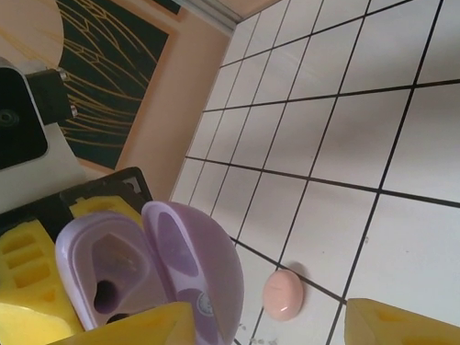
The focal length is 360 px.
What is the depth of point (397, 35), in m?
0.365
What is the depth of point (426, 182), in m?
0.284
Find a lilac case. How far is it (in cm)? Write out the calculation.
Position in the image: (119, 269)
Edges: (56, 249), (242, 291)
Size in the image = sqrt((242 - 56)**2 + (291 - 249)**2) = 191 px
True size ~ 5.2 cm
Depth = focal length * true size / size in the image = 360 * 5.2 / 191 = 9.8 cm
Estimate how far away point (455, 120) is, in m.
0.281
